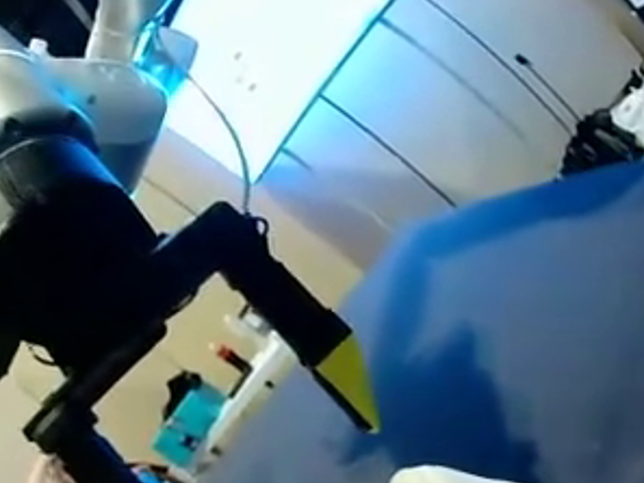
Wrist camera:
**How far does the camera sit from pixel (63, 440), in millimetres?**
The depth of pixel (63, 440) is 153 mm.

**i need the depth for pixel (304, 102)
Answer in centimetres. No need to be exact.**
The camera sees pixel (304, 102) at a depth of 167 cm.

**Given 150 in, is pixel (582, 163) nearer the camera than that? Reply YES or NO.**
YES

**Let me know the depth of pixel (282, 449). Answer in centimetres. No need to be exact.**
The range from the camera to pixel (282, 449) is 61 cm.

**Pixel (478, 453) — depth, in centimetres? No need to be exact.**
Relative to the camera, pixel (478, 453) sits at a depth of 27 cm.

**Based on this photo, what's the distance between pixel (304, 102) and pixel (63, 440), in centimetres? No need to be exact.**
In the real scene, pixel (304, 102) and pixel (63, 440) are separated by 163 cm, point to point.

